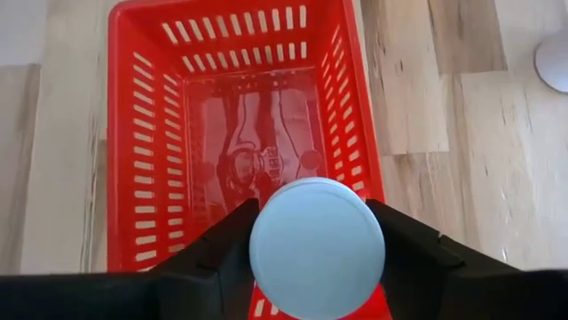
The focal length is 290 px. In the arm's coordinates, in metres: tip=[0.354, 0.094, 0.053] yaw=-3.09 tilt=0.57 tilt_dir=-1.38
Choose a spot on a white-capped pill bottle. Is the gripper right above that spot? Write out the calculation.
White-capped pill bottle: at (317, 246)
Where the gripper would land: (317, 208)
Offset right in the picture ≈ 0.000 m
Offset up in the picture ≈ -0.011 m
Picture right, in the arm's axes = (cos(yaw), sin(yaw)) = (cos(-3.09), sin(-3.09)) = (-0.999, -0.052)
Picture up, in the arm's axes = (-sin(yaw), cos(yaw)) = (0.052, -0.999)
Move = offset right · picture right + offset up · picture up = 0.000 · (-0.999, -0.052) + (-0.011) · (0.052, -0.999) = (-0.001, 0.011) m
Goal = tip + move = (0.354, 0.094) + (-0.001, 0.011) = (0.353, 0.105) m
Length of the move = √((-0.001)² + 0.011²) = 0.011 m
Lined up (within 0.02 m)? 0.011 < 0.02, so yes
